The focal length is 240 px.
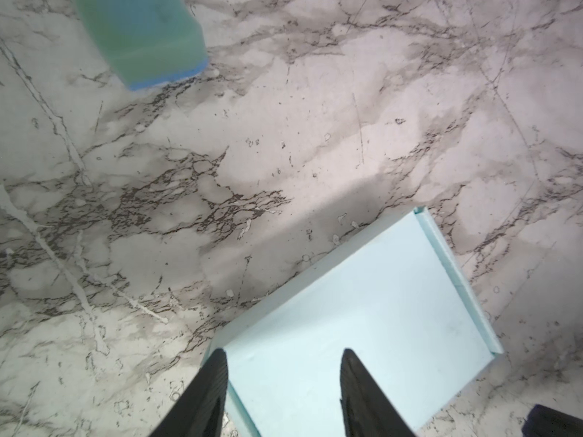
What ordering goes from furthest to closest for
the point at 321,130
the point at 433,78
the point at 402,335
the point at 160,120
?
the point at 433,78 > the point at 321,130 > the point at 160,120 > the point at 402,335

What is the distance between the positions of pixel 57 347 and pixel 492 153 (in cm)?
35.5

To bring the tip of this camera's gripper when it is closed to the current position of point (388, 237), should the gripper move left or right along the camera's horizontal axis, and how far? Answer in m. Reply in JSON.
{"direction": "right", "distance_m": 0.063}

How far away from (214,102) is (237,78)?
25 mm

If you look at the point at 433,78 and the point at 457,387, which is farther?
the point at 433,78

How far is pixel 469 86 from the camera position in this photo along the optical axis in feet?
0.73

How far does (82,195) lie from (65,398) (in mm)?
120

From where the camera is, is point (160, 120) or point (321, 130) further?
point (321, 130)

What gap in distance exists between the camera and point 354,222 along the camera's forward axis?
19.1cm

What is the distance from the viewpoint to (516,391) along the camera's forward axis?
0.21 metres

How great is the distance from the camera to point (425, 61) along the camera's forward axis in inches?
8.51

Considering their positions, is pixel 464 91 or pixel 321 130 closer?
pixel 321 130

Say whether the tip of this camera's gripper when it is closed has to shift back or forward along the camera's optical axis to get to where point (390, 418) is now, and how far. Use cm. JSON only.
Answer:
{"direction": "back", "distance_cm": 3.0}

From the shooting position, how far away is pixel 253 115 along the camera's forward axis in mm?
183

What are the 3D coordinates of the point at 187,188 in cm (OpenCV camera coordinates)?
(-7.3, -1.9, 17.0)

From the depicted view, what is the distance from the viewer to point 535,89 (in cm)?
23.6

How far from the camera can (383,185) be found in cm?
19.9

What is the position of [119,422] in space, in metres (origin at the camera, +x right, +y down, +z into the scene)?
(-0.110, 0.122, 0.149)

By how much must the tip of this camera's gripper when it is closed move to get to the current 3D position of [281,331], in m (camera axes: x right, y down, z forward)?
(-0.001, 0.006, 0.041)

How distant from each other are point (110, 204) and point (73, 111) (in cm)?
6.3

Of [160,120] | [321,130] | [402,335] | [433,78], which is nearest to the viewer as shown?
[402,335]

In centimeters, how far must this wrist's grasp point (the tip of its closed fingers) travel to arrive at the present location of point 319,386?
5.5

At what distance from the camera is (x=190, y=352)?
0.526 feet

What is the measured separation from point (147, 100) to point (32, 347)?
0.543 feet

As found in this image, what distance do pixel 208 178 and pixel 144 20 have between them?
9.2 centimetres

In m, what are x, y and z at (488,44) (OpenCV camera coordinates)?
(0.176, -0.146, 0.230)

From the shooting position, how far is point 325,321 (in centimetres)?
13.9
